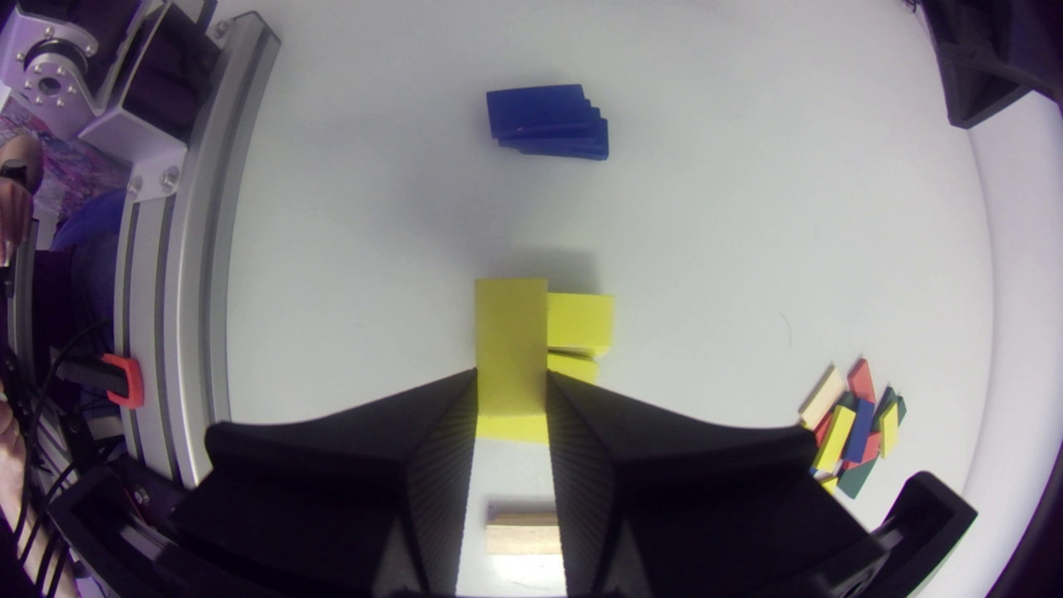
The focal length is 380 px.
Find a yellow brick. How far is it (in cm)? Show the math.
Position in the image: (577, 312)
Opposite edges: (547, 323), (612, 326)
Span in the image = √((612 − 547)² + (326 − 323)²) = 65 px
Real span ≈ 2.6 cm
Depth = focal length × real span / span in the image = 380 × 2.6 / 65 = 15.2 cm
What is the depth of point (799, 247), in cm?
17.8
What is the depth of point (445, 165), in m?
0.175
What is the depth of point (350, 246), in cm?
17.1
